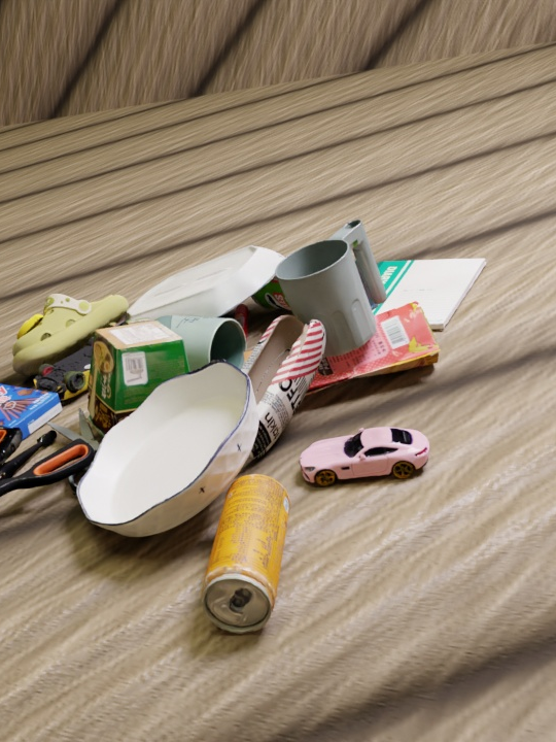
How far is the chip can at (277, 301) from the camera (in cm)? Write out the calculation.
Edge pixels: (252, 299), (384, 290)
Real size across the line of sight ~ 16.8 cm
Size in pixels = sqrt((384 - 252)**2 + (299 - 290)**2) = 132 px
Focal length ~ 940 px
Depth = focal length * real size / size in pixels = 940 * 16.8 / 132 = 119.6 cm
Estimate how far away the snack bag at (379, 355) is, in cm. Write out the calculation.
Edge pixels: (252, 358), (434, 337)
Real size across the line of sight ~ 20.8 cm
Size in pixels = sqrt((434 - 252)**2 + (358 - 337)**2) = 183 px
Depth = focal length * real size / size in pixels = 940 * 20.8 / 183 = 106.8 cm
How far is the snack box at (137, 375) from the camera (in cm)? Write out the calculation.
Edge pixels: (106, 327), (106, 432)
Real size across the line of sight ~ 11.7 cm
Size in pixels = 432 - 327 = 105 px
Depth = focal length * real size / size in pixels = 940 * 11.7 / 105 = 104.7 cm
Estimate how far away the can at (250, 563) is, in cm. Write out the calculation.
Edge pixels: (268, 475), (228, 632)
Real size across the line of sight ~ 13.4 cm
Size in pixels = sqrt((268 - 228)**2 + (632 - 475)**2) = 162 px
Depth = focal length * real size / size in pixels = 940 * 13.4 / 162 = 77.8 cm
